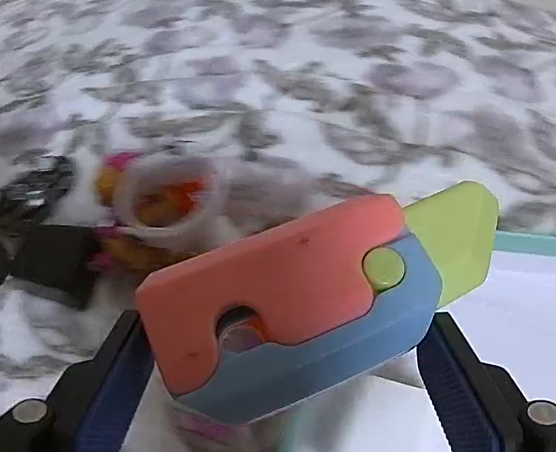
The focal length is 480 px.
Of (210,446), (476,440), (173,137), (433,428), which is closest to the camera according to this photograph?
(476,440)

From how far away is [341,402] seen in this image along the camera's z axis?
209mm

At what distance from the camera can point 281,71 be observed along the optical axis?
0.349m

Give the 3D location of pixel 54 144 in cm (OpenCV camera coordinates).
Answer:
(-17.4, -6.1, 33.7)

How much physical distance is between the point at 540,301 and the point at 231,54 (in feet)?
0.971

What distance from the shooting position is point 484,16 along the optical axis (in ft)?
1.229

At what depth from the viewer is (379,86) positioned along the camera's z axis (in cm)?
32.9

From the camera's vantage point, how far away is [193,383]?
3.83 inches

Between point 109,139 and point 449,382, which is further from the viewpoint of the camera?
point 109,139

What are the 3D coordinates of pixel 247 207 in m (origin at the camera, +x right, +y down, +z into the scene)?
(-0.018, -0.011, 0.281)

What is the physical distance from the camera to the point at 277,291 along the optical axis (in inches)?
4.14

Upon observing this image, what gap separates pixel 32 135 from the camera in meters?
0.346

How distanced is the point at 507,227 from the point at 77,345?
0.822 feet

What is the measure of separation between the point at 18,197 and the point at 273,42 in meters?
0.236

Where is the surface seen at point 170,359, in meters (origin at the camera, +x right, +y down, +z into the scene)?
(-0.023, 0.029, 0.099)

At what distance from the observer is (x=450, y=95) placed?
316mm

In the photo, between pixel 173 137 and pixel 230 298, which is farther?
pixel 173 137

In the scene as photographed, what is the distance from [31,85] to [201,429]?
1.162 ft

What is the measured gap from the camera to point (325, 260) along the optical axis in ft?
0.356

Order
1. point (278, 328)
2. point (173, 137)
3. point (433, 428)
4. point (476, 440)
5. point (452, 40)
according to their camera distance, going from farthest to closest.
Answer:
1. point (452, 40)
2. point (173, 137)
3. point (433, 428)
4. point (278, 328)
5. point (476, 440)

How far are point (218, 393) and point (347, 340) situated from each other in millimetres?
30

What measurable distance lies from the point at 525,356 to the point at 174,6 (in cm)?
43.5

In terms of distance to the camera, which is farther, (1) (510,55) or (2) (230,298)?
(1) (510,55)
